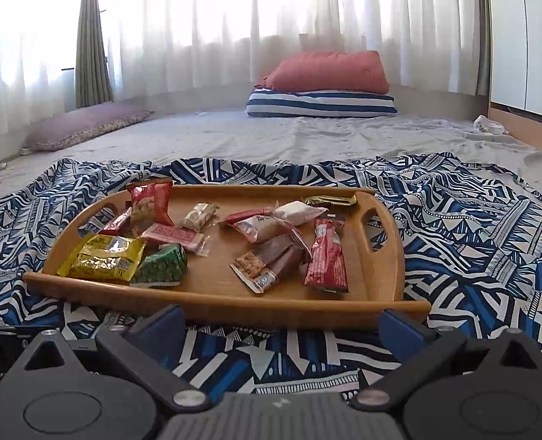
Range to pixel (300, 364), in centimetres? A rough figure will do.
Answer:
Looks like 19 cm.
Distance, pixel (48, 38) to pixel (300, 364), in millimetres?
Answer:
Around 1932 mm, point to point.
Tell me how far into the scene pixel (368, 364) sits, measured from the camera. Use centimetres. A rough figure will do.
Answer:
19 cm, roughly.
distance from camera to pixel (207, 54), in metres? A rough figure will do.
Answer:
Somewhere near 1.53 m.
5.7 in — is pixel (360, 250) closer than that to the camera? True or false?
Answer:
False.
